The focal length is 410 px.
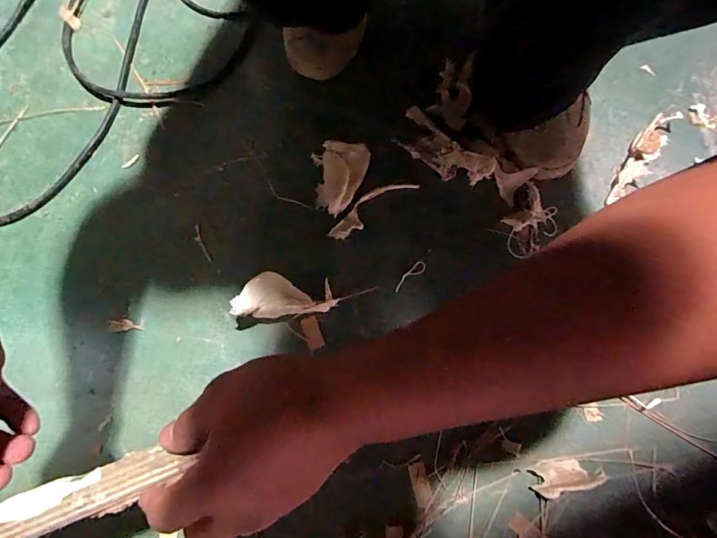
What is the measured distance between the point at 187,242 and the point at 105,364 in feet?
0.548

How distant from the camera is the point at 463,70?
53.6 centimetres

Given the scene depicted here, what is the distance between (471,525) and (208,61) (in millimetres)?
664

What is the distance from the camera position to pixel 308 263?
515 mm

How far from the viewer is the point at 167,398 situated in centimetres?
46.2

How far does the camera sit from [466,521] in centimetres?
42.5

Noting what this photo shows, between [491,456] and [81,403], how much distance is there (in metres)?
0.456

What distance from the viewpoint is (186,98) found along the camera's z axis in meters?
0.559

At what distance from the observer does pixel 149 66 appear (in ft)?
1.870

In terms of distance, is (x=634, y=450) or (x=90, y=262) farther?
(x=90, y=262)

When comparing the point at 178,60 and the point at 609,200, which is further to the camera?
the point at 178,60

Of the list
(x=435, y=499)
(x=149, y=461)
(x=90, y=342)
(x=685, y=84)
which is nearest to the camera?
(x=149, y=461)

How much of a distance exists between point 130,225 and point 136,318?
119 mm

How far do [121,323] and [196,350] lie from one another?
0.095 meters

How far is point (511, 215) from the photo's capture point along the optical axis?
0.502m

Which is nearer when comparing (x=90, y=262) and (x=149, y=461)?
(x=149, y=461)

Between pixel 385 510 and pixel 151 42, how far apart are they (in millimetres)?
673

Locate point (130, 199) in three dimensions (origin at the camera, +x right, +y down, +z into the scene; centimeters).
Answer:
(-28.9, -8.8, 52.0)

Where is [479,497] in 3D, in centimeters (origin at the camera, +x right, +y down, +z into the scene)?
(12.7, 24.0, 43.1)

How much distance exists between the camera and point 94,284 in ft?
1.631

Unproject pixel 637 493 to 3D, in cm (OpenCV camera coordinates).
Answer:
(29.2, 23.4, 42.8)

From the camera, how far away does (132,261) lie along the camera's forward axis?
0.502 meters

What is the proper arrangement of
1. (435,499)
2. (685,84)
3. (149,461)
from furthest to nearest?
(685,84)
(435,499)
(149,461)
